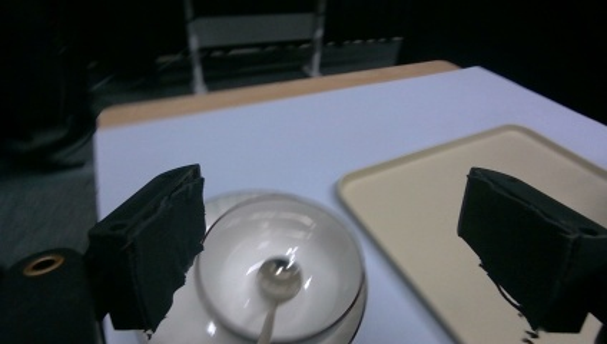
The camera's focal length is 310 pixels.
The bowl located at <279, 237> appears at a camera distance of 25.2 cm.
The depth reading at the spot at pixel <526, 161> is 45.6 cm.
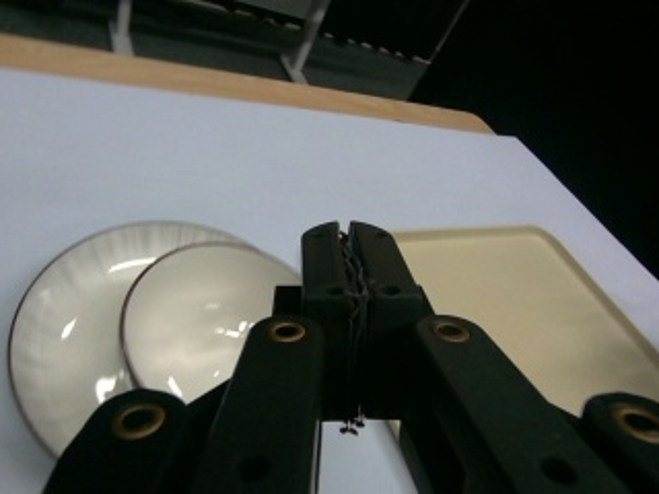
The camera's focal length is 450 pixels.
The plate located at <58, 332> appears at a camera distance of 24.1 cm.
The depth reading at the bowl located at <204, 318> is 24.6 cm.
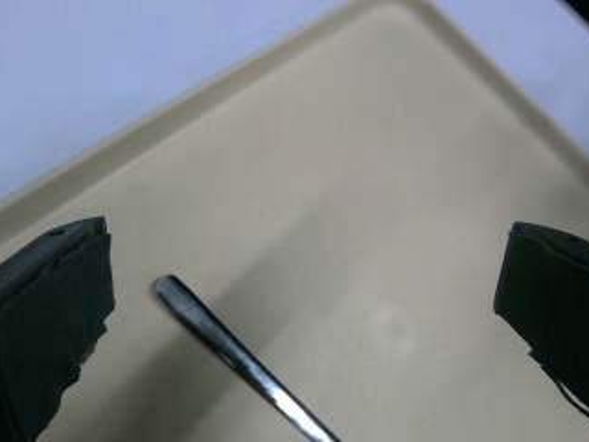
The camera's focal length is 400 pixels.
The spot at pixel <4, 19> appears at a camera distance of 15.7 cm.
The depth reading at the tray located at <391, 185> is 20.7 cm.
